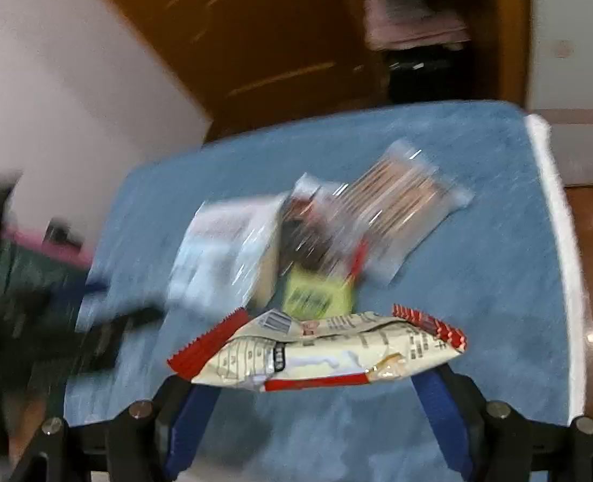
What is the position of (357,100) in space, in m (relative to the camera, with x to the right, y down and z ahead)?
(0.265, -0.638, 1.379)

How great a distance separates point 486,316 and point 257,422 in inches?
8.83

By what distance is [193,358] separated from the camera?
0.090 m

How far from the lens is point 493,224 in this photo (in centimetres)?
26.1

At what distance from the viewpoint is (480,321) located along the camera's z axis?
23.2 centimetres

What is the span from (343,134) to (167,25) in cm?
121.6

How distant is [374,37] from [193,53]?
0.848 metres

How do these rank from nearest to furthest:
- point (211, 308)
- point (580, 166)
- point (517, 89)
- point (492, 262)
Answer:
point (492, 262)
point (211, 308)
point (517, 89)
point (580, 166)

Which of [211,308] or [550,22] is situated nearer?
[211,308]

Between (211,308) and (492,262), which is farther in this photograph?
(211,308)

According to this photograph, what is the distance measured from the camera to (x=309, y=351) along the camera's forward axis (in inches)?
3.42

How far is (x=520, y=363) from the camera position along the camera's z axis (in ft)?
0.665

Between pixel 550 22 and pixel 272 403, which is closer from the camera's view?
pixel 272 403

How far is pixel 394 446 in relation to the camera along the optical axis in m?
0.216

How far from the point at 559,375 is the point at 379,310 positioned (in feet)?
0.556

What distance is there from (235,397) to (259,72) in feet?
4.523

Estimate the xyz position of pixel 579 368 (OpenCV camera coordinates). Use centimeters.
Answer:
(22.8, 10.1, 17.7)

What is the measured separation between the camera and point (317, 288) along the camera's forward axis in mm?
283

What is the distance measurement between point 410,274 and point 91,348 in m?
0.248

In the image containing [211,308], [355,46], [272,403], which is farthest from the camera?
[355,46]

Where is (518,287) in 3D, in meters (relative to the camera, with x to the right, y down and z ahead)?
(0.185, 0.038, 0.228)

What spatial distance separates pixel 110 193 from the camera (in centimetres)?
105.3

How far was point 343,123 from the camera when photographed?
0.394 metres
